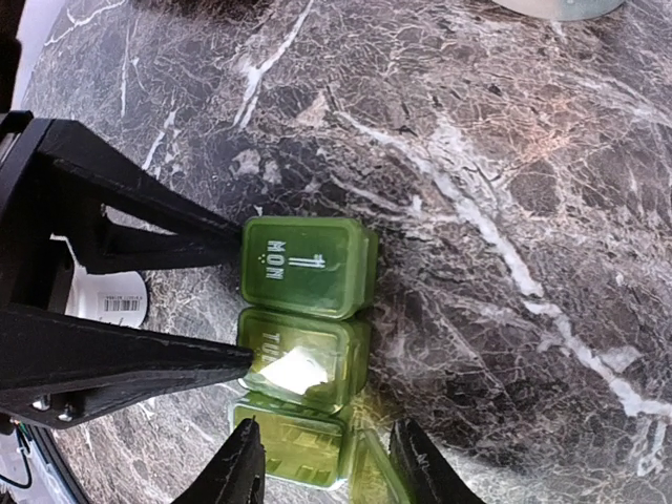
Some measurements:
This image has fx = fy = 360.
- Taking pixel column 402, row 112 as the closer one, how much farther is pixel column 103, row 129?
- 9.5 centimetres
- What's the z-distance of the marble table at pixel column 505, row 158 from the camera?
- 10.1 centimetres
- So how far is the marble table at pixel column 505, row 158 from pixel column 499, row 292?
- 4.2 centimetres
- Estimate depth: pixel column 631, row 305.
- 8.0 centimetres
